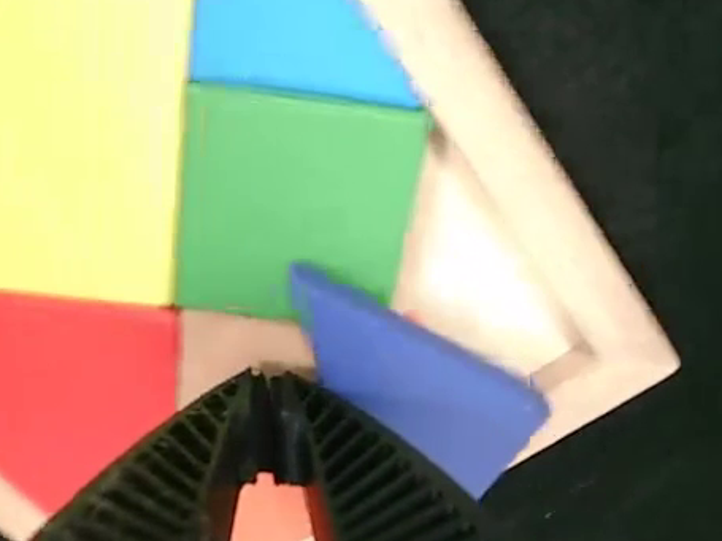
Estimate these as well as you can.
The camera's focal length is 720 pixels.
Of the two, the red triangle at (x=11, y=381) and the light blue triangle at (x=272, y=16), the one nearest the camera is the light blue triangle.
